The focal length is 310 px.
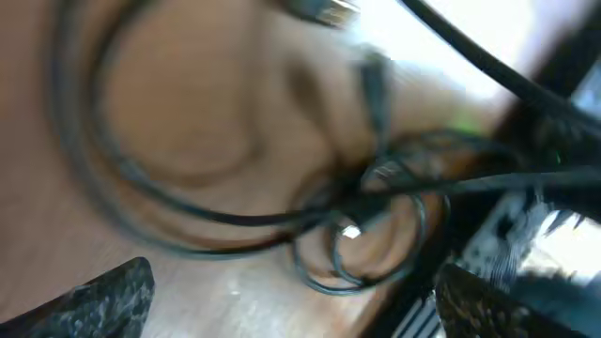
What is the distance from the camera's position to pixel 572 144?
0.21 meters

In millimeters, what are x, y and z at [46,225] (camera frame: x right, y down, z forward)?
(-122, 27, 145)

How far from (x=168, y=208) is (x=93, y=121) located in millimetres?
55

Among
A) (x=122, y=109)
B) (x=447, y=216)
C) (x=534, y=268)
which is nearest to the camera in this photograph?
(x=122, y=109)

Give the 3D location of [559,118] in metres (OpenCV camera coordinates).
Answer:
(0.188, -0.037, 0.219)

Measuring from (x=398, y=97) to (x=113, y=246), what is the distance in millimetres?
184

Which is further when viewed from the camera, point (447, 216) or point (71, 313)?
point (447, 216)

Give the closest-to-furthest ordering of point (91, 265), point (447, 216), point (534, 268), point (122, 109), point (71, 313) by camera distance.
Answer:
point (71, 313), point (122, 109), point (91, 265), point (447, 216), point (534, 268)

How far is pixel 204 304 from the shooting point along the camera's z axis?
196mm

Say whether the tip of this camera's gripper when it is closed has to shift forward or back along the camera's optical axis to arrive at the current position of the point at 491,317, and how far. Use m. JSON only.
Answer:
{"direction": "back", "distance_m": 0.023}

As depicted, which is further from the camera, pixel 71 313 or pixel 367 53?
pixel 367 53

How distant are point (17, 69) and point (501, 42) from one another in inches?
10.48

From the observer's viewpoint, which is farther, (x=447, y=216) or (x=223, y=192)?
(x=447, y=216)

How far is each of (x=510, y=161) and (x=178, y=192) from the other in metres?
0.25

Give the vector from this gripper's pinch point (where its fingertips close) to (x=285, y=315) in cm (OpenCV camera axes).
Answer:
(-1.1, 7.6, 13.3)

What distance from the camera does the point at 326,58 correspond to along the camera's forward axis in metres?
0.16

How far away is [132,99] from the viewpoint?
13.8cm

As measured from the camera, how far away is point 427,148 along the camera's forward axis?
216 mm

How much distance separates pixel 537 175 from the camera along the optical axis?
0.22 metres

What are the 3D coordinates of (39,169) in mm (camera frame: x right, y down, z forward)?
(-117, 0, 135)

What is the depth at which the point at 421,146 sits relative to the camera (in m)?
0.21

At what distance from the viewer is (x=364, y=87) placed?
17.9 centimetres

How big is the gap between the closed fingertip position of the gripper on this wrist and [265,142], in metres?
0.09

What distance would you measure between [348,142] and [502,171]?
0.15 meters

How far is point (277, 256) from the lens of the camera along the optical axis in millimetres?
204

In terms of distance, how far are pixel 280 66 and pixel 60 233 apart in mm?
137

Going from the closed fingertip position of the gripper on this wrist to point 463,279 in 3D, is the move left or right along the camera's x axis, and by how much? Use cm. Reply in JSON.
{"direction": "right", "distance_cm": 4.6}
